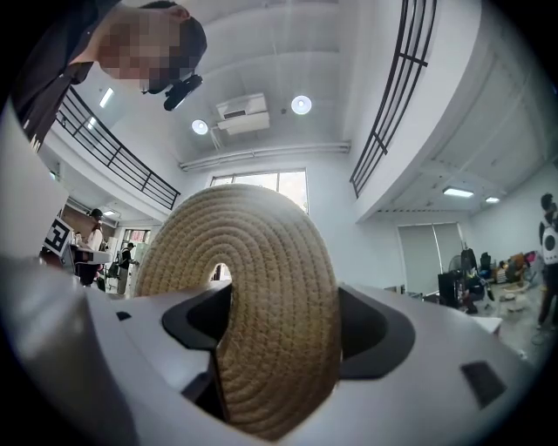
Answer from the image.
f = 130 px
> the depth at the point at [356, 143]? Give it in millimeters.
Roughly 2939 mm from the viewpoint.
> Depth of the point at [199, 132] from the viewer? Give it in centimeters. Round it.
317 cm from the camera.
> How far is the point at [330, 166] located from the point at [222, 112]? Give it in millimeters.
Around 3542 mm.
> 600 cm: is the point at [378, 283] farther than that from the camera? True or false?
False.
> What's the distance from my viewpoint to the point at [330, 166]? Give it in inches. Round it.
145 in.
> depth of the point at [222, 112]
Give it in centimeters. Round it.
About 292 cm.
